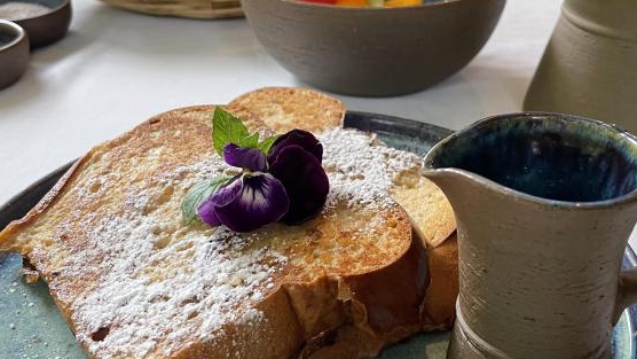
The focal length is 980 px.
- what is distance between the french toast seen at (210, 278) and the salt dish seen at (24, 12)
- Best guess: 27.7 centimetres.
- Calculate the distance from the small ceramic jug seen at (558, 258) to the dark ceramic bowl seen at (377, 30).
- approx 19.3 centimetres
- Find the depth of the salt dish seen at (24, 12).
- Looks like 54.8 centimetres.
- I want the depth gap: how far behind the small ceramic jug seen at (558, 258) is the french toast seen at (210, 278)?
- Approximately 4.8 centimetres.
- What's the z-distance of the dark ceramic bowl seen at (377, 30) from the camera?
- The dark ceramic bowl seen at (377, 30) sits about 45.5 centimetres away.
